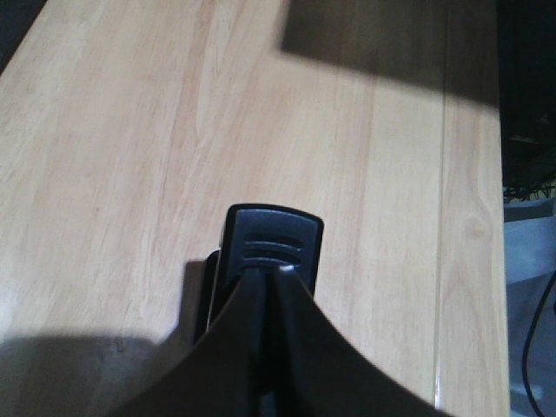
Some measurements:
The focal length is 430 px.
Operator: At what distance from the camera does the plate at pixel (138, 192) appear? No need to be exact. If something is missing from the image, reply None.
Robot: None
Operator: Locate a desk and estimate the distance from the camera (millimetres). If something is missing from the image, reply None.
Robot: (105, 130), 227 millimetres
